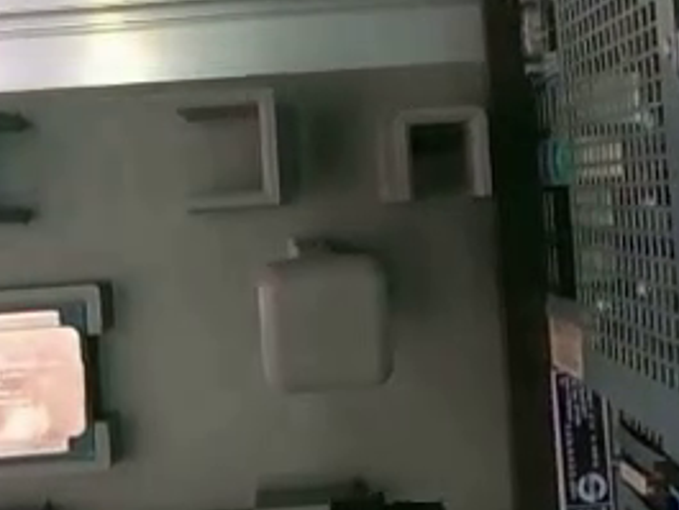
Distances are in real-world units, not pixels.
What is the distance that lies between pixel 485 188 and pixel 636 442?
0.315ft

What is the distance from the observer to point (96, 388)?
36.3 cm

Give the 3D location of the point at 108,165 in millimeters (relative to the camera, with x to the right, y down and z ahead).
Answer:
(-83, -33, 363)

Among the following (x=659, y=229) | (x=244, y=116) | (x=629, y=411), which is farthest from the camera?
(x=244, y=116)

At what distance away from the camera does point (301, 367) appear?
0.232 meters

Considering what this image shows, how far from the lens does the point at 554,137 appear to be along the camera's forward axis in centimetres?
33.4

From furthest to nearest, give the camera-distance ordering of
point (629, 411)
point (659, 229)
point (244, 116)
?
point (244, 116) → point (629, 411) → point (659, 229)

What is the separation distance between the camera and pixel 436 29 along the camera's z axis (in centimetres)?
37.0

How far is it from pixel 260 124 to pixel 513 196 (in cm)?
9.7

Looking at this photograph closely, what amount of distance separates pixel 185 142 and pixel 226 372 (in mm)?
84

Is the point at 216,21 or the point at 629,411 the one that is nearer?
the point at 629,411

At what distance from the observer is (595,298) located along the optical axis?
0.304 metres

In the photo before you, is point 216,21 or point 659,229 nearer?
point 659,229

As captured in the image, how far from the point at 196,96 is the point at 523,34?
11.5 cm

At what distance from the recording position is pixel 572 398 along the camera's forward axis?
35.9 cm

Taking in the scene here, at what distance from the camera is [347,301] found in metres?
0.230

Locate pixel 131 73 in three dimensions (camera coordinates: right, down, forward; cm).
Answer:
(-7.6, -6.7, 36.7)

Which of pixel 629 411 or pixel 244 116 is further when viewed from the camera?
pixel 244 116

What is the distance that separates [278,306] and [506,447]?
0.171m

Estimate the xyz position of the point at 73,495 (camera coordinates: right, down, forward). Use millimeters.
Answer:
(-96, 86, 371)

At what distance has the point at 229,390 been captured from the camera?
370mm

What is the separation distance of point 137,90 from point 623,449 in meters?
0.203

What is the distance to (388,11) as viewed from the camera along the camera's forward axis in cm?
36.9
